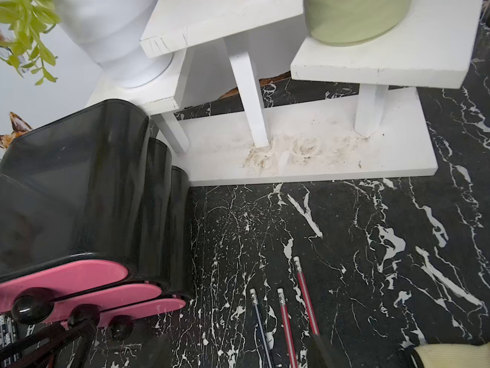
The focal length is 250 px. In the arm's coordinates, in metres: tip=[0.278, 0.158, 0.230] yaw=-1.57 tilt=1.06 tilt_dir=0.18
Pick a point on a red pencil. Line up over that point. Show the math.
Red pencil: at (283, 303)
Going straight down, the gripper lands at: (300, 367)
Gap right in the picture ≈ -0.013 m
Gap up in the picture ≈ 0.063 m
Picture right, in the arm's axes = (cos(yaw), sin(yaw)) = (cos(-1.57), sin(-1.57)) = (0.001, -1.000)
Picture up, in the arm's axes = (-sin(yaw), cos(yaw)) = (1.000, 0.001)
Move = gap right · picture right + gap up · picture up = -0.013 · (0.001, -1.000) + 0.063 · (1.000, 0.001) = (0.063, 0.013) m
Goal = tip + move = (0.278, 0.158) + (0.063, 0.013) = (0.341, 0.171) m
Distance to move = √(0.063² + 0.013²) = 0.064 m
Lined up to begin with (within 0.02 m)? 0.064 ≥ 0.02, so no
